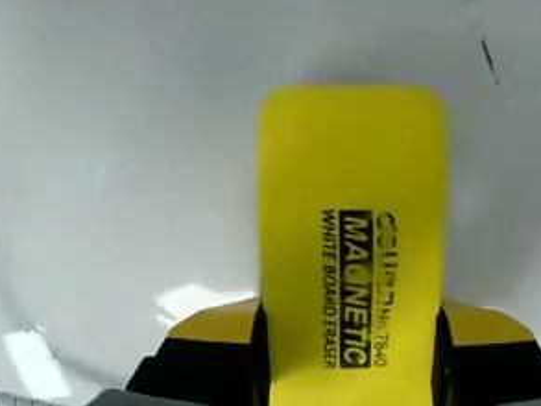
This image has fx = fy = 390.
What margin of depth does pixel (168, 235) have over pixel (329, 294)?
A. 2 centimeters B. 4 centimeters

B.

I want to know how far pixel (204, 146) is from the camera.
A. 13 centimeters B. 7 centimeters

A.

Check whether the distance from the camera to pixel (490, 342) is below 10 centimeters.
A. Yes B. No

A.

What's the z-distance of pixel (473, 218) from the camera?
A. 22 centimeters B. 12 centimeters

B.

